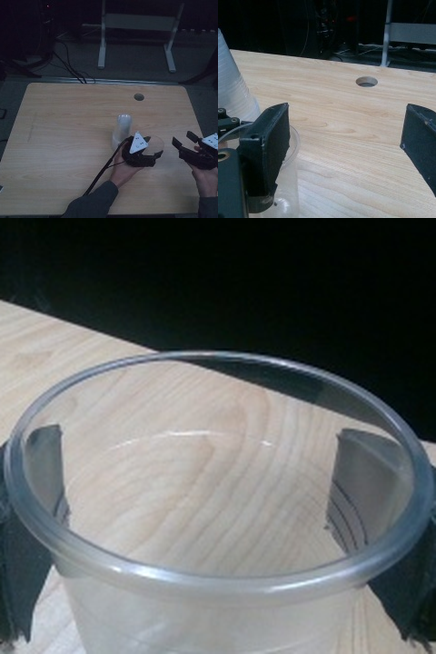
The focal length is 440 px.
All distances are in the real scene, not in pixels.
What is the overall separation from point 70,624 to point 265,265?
0.714 metres

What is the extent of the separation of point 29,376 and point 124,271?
758mm

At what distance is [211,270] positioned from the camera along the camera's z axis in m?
0.839

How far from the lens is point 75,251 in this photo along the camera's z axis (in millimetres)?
1098

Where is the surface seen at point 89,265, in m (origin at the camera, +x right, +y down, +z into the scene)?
(-0.324, -0.427, 1.084)

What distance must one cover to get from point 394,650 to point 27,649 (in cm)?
14.3

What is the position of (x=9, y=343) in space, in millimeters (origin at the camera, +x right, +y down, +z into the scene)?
(-176, -78, 355)

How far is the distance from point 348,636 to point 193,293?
796mm

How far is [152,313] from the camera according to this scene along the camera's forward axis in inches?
38.66

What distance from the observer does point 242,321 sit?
83.5 centimetres

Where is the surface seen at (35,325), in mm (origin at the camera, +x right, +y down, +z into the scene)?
(-169, -103, 394)

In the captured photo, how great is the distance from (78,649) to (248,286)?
737 mm

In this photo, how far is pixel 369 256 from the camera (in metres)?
0.659

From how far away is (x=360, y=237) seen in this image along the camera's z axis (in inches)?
25.89

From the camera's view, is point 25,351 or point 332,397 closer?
point 332,397

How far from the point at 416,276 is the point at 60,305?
94.2 centimetres

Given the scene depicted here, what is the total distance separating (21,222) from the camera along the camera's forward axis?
3.799ft

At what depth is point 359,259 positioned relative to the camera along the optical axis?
2.198ft

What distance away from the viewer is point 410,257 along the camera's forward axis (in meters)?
0.628
